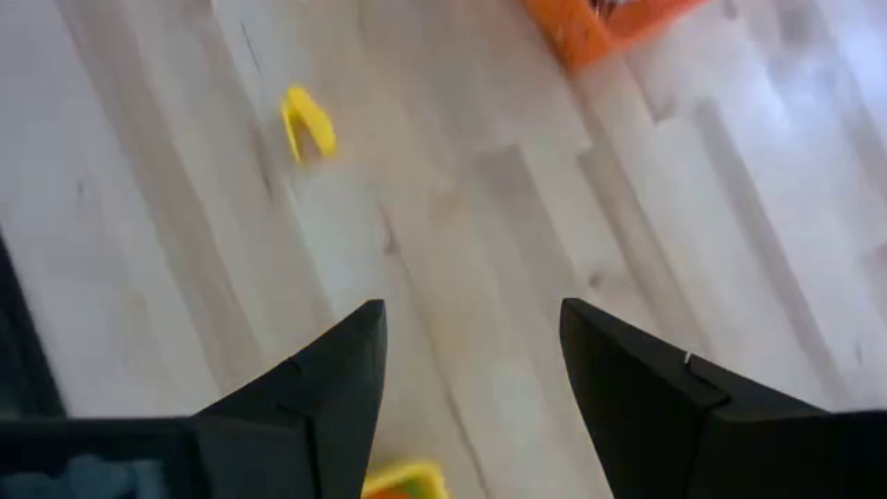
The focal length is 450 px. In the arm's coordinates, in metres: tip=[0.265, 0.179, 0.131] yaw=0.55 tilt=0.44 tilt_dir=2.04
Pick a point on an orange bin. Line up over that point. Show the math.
Orange bin: pixel (586, 35)
Going straight down, the gripper lands at: (448, 303)
Error right in the image ≈ 0.070 m
Error up in the image ≈ 0.140 m
Image right, in the arm's axes = (cos(yaw), sin(yaw)) = (cos(0.55), sin(0.55)) = (0.853, 0.523)
Image up, in the arm's axes = (-sin(yaw), cos(yaw)) = (-0.523, 0.853)
Move = error right · image right + error up · image up = 0.070 · (0.853, 0.523) + 0.140 · (-0.523, 0.853) = (-0.014, 0.156) m
New position = tip + move = (0.265, 0.179) + (-0.014, 0.156) = (0.251, 0.335) m
Distance to move = √((-0.014)² + 0.156²) = 0.157 m
Lined up before the move (within 0.02 m)? 0.157 ≥ 0.02, so no
